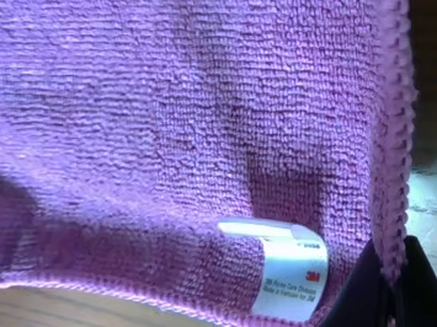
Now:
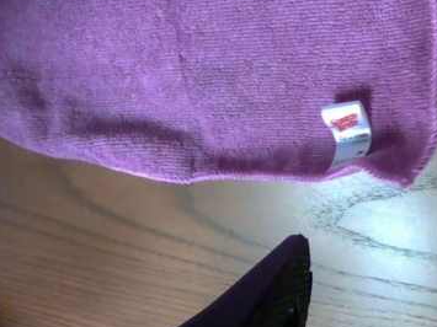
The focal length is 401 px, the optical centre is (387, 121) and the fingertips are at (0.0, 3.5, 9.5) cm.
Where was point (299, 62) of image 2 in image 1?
[182, 97]
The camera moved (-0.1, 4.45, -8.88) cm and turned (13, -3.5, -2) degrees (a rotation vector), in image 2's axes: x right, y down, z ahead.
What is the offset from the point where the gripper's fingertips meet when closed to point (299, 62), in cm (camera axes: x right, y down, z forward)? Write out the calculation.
Same point in image 1: (182, 97)
Lens distortion: small
Corrected for the turn = (182, 97) rotated by (-13, 3.5, 2) degrees = (210, 181)
Shift in y = 181 - 62 = 119 px
Pixels from centre = 181 - 121 = 60 px
Depth = (focal length · move down - pixels from centre · move ahead) / shift = (401 · 4.45 - 60 · (-8.88)) / 119 = (1784.45 - (-532.8)) / 119 = 2317.25 / 119 = 19.5 cm
Right of the camera = (x - centre x) · depth / focal length = (299 - 387) · 19.5 / 401 = -4.3 cm
Down from the camera = (y - centre y) · depth / focal length = (62 - 121) · 19.5 / 401 = -2.9 cm
Offset = (right, down, depth) - fingertips = (-4.3, -2.9, 19.5) - (0.0, 3.5, 9.5) = (-4.3, -6.4, 10.0) cm
Would the fingertips close on that exact spot? no
